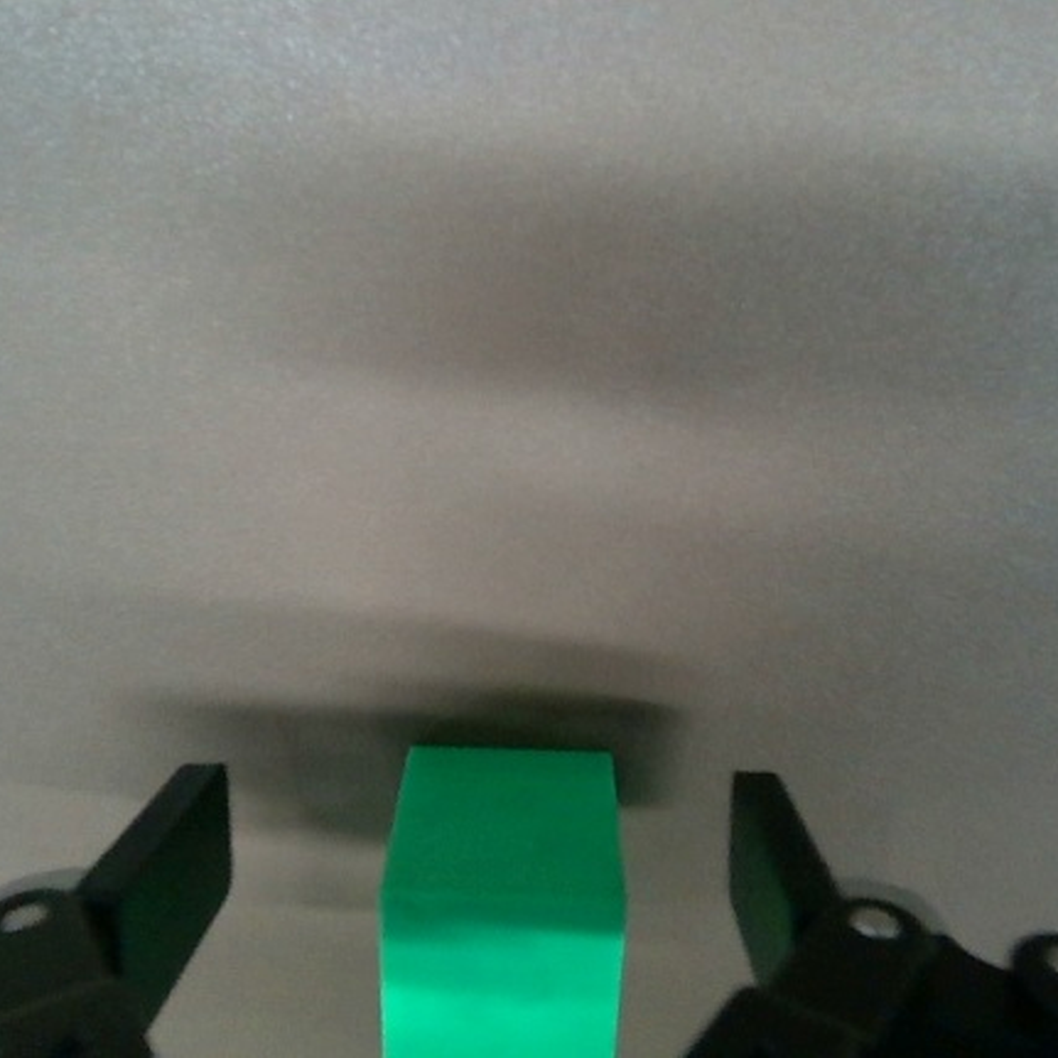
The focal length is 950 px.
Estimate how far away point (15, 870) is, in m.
0.17
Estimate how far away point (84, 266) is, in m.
0.14
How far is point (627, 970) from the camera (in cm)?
17.6
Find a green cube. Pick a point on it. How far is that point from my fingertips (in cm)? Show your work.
Where the fingertips would meet: at (480, 839), depth ≈ 16.4 cm
Green cube: at (501, 897), depth ≈ 12.6 cm
Ahead = object depth − fingertip depth = 12.6 − 16.4 = -3.8 cm
Right of the fingertips ≈ 0.5 cm
Down from the fingertips ≈ -0.7 cm
Total distance = √(ahead² + right² + down²) = √((-3.8)² + 0.5² + (-0.7)²) = 3.9 cm
